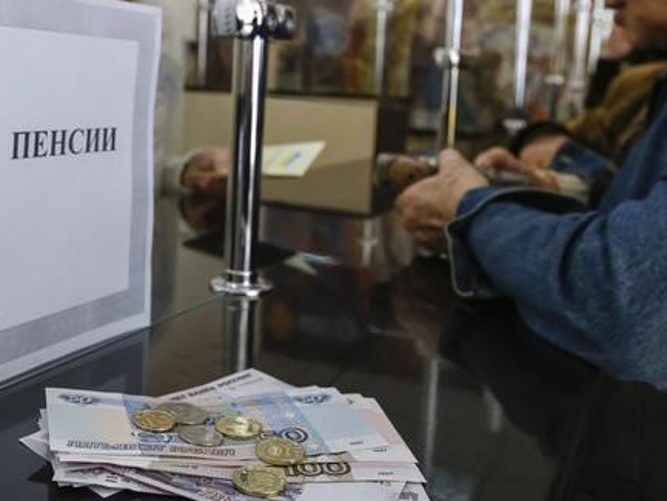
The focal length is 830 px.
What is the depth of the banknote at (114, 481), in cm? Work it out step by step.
Edges: (51, 466), (164, 492)
Actual size ≈ 5.2 cm
Apparent size = sqrt((164 - 51)^2 + (492 - 466)^2) = 116 px
Distance = focal length * actual size / apparent size = 830 * 5.2 / 116 = 37.2 cm
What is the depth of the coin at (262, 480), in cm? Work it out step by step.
Edges: (231, 482), (286, 482)
Actual size ≈ 2.5 cm
Apparent size = 286 - 231 = 55 px
Distance = focal length * actual size / apparent size = 830 * 2.5 / 55 = 37.7 cm
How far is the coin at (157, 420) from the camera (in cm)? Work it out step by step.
Edges: (133, 420), (176, 420)
Actual size ≈ 2.2 cm
Apparent size = 176 - 133 = 43 px
Distance = focal length * actual size / apparent size = 830 * 2.2 / 43 = 42.5 cm
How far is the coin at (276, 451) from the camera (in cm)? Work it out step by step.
Edges: (254, 449), (305, 454)
Actual size ≈ 2.5 cm
Apparent size = sqrt((305 - 254)^2 + (454 - 449)^2) = 51 px
Distance = focal length * actual size / apparent size = 830 * 2.5 / 51 = 40.7 cm
